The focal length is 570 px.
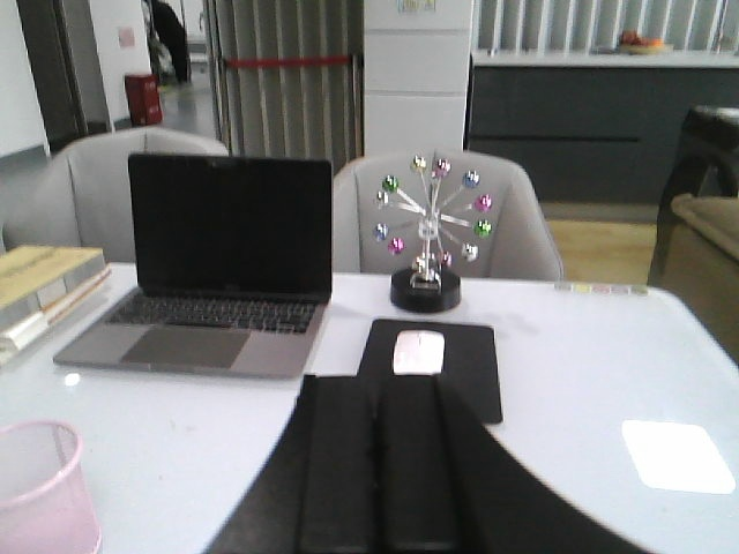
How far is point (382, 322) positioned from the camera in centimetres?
78.8

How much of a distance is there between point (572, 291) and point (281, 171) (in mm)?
476

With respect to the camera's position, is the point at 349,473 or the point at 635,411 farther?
the point at 635,411

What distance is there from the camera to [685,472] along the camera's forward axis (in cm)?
53.8

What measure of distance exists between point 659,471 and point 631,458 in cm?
2.6

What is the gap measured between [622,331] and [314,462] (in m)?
0.77

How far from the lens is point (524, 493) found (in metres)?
0.08

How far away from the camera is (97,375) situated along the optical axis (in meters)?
0.68

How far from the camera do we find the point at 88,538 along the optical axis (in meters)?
0.45

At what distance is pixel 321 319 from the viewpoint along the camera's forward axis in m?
0.79

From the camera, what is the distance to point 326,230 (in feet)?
2.70

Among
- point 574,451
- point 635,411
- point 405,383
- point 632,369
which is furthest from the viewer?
point 632,369

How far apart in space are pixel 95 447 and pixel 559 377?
51.0cm

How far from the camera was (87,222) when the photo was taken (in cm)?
124.6

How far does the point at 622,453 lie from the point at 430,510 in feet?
1.83

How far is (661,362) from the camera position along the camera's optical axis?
27.68 inches

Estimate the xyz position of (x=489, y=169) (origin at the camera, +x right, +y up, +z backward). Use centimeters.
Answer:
(22.7, 17.5, -104.9)

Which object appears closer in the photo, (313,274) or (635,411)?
(635,411)

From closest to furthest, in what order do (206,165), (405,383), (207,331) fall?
(405,383) < (207,331) < (206,165)

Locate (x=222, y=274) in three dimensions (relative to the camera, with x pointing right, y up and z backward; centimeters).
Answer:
(-21.7, -1.5, -86.1)

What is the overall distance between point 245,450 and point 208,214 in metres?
0.39

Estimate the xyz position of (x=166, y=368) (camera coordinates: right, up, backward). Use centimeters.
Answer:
(-23.8, -12.6, -68.5)

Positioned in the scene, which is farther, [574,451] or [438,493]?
[574,451]
